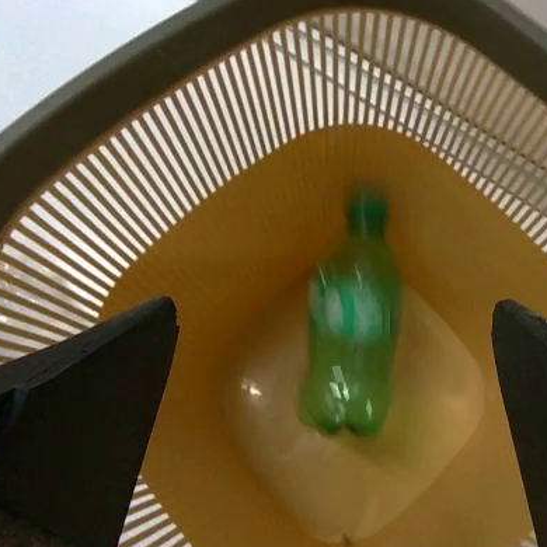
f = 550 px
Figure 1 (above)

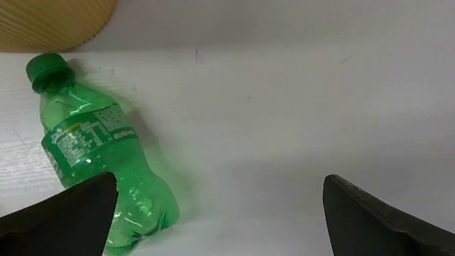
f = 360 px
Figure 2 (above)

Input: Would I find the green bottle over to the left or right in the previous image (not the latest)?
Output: right
